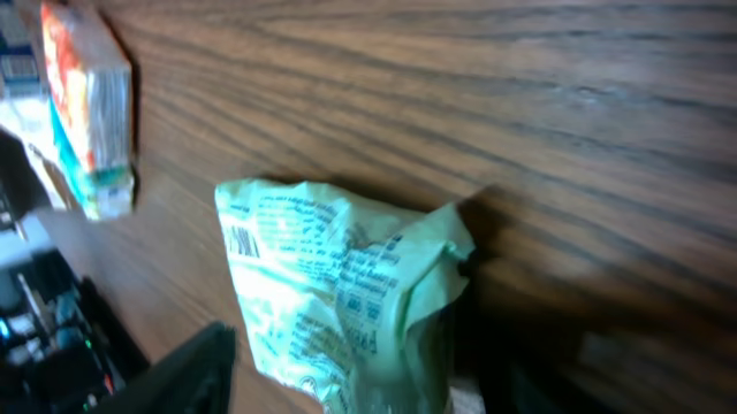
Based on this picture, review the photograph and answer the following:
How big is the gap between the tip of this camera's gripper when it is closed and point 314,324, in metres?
0.018

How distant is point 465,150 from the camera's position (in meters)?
0.084

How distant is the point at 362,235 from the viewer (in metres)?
0.084

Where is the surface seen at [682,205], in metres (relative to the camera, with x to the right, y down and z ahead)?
(0.053, 0.000, 0.061)

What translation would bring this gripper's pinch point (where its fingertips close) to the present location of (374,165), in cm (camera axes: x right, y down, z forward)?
(0.3, -4.6, 0.9)

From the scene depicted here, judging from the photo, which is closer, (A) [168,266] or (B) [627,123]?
(B) [627,123]

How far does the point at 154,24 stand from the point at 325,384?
0.168m

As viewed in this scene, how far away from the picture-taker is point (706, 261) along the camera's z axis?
2.42 inches

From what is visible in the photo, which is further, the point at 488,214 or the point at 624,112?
the point at 488,214

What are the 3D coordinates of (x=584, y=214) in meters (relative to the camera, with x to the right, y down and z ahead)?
(0.042, 0.002, 0.072)

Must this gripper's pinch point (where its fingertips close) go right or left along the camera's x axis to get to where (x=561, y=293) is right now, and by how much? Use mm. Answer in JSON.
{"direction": "right", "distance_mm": 42}

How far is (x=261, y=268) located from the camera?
120 millimetres

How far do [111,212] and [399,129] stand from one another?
0.823 feet

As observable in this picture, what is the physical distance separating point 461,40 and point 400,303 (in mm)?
55

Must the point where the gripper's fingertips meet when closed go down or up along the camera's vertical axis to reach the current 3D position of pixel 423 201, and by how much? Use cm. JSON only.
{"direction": "up", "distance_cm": 3.6}

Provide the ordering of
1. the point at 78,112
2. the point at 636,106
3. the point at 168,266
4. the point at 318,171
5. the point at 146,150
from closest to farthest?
the point at 636,106 → the point at 318,171 → the point at 78,112 → the point at 146,150 → the point at 168,266

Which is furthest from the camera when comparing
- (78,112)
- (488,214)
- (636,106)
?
(78,112)

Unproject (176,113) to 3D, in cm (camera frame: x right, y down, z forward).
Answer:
(-9.1, -4.4, 17.9)

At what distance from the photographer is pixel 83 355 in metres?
0.448

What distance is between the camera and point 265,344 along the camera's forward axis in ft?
0.419

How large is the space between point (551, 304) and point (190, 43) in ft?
0.519

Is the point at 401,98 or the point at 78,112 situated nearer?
the point at 401,98

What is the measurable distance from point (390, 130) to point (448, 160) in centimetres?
1.8

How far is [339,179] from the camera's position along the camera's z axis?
11.6 centimetres

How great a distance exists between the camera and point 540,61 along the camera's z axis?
2.71 inches

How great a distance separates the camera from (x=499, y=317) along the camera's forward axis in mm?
92

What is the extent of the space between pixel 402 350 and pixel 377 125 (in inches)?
2.26
